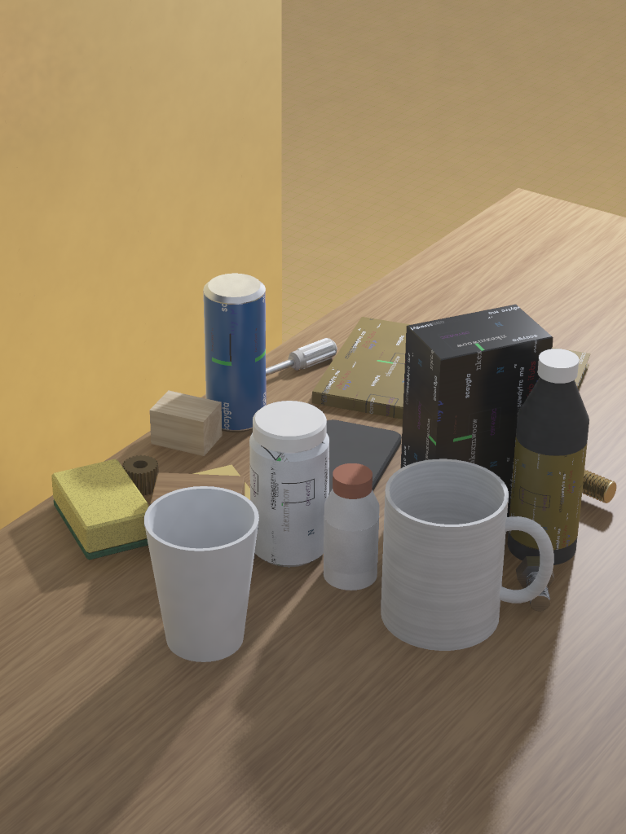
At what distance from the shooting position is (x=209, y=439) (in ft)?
5.082

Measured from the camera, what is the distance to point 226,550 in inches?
48.99

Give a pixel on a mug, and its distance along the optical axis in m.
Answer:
[450, 561], 1.277 m

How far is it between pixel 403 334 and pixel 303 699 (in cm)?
53.1

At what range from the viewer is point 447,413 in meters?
1.370

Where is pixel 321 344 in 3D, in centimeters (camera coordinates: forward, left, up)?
(168.0, -0.8, 6.8)

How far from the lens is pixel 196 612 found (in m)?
1.275

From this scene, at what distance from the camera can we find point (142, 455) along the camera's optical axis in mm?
1545

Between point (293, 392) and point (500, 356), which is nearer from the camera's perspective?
point (500, 356)

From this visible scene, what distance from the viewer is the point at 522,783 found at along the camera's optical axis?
119.8 centimetres

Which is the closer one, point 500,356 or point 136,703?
point 136,703

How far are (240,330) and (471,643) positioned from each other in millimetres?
361

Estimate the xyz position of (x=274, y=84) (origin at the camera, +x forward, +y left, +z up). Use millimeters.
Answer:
(2181, 47, 406)

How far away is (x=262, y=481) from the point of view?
1.367m

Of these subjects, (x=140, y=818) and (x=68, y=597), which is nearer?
(x=140, y=818)

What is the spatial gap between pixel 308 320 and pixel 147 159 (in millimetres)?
1113

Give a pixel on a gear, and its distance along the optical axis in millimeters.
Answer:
[142, 472], 1481 millimeters

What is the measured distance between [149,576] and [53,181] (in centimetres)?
64.4

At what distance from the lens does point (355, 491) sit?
4.400 feet
